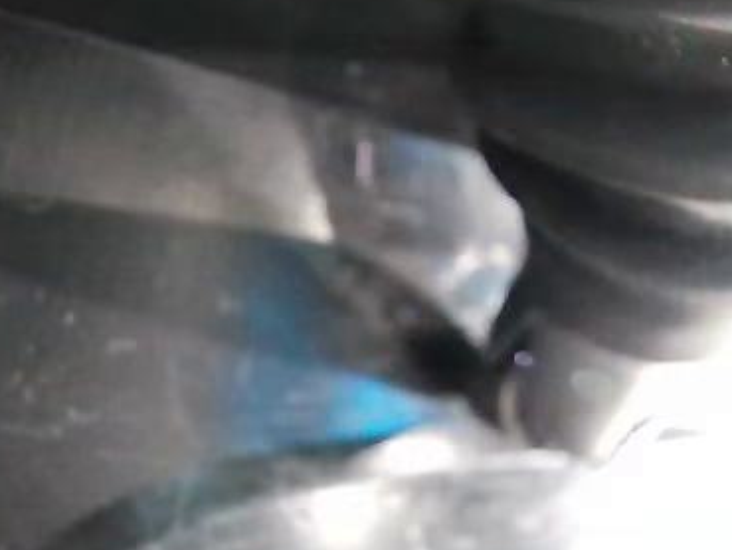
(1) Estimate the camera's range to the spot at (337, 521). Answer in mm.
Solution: 106 millimeters, roughly.
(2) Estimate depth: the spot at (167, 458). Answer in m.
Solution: Its depth is about 0.093 meters.
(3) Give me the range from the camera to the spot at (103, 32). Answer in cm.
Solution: I'd estimate 8.2 centimeters.
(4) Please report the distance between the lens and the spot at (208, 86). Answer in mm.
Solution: Roughly 89 millimeters.
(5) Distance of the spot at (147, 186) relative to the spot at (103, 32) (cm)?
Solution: I get 2.2 centimeters.
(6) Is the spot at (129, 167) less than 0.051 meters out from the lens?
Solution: No
